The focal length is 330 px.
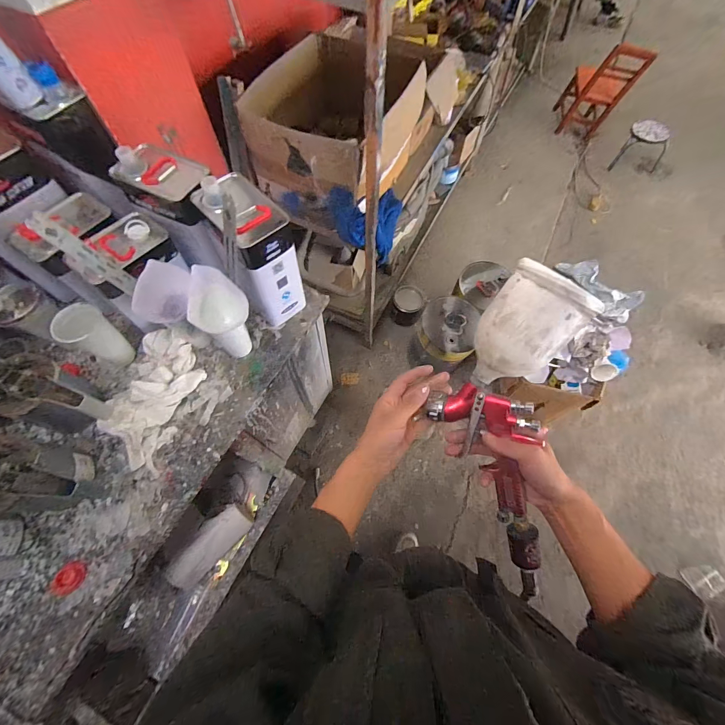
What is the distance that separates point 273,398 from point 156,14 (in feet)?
2.84

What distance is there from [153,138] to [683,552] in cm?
233.0

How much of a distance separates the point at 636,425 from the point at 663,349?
1.457 feet

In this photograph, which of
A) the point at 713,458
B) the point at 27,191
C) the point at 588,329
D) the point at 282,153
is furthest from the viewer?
the point at 713,458

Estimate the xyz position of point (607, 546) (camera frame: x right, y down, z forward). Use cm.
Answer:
(27.1, 20.3, 36.3)

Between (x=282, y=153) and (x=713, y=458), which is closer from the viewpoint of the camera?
(x=282, y=153)

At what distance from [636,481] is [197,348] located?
6.013ft

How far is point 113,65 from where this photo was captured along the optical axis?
66.7cm

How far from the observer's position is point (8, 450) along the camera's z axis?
0.50 metres

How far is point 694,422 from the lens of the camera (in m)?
1.57

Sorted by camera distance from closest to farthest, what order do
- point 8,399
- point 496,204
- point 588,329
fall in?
point 8,399 → point 588,329 → point 496,204

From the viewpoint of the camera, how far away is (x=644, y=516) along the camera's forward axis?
141.5 centimetres

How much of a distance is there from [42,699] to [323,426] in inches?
43.72

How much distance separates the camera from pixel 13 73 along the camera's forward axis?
53.4cm

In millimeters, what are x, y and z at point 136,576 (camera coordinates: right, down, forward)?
(-399, 377, 580)

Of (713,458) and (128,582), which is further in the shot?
(713,458)

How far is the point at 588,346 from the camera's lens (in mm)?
1202

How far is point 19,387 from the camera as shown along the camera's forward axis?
52.5 cm

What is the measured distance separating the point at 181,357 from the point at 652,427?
6.480 feet

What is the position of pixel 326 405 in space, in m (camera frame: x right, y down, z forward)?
(-0.174, 0.207, 1.583)

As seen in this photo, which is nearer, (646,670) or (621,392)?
(646,670)

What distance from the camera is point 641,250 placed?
77.45 inches

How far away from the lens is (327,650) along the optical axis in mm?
330
